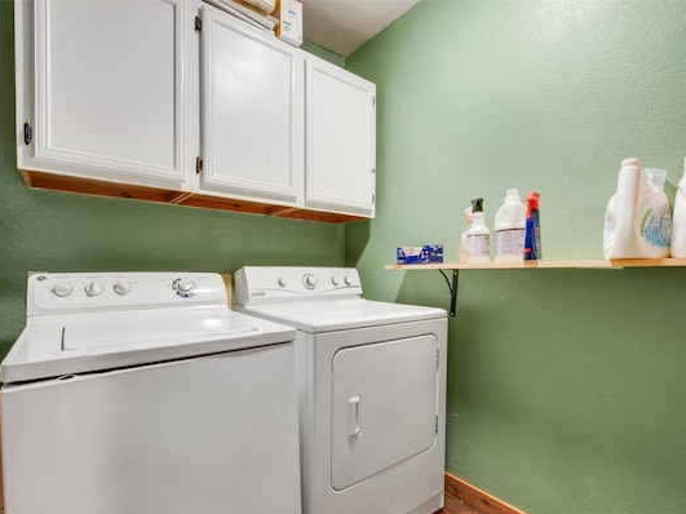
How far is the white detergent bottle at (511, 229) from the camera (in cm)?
134.6
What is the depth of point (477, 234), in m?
1.45
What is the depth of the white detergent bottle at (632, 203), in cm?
101.2
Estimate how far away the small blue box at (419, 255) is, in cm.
166.5
